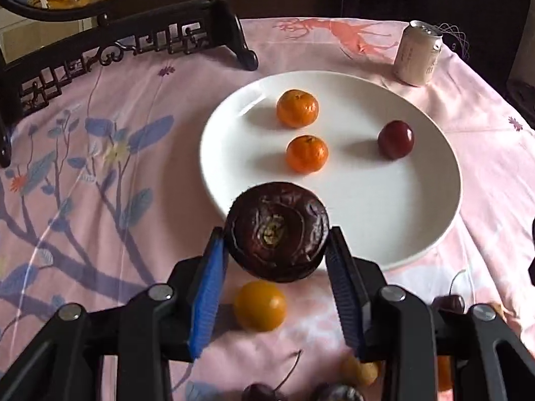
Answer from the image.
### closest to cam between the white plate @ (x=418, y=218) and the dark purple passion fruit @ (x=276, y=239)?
The dark purple passion fruit.

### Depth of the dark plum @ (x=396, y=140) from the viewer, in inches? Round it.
Approximately 12 inches.

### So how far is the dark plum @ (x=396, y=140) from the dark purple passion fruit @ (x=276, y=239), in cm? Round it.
Looks like 23 centimeters.

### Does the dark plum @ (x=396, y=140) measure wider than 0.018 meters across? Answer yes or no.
Yes

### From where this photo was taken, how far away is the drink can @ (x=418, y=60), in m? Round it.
Roughly 0.41 meters.

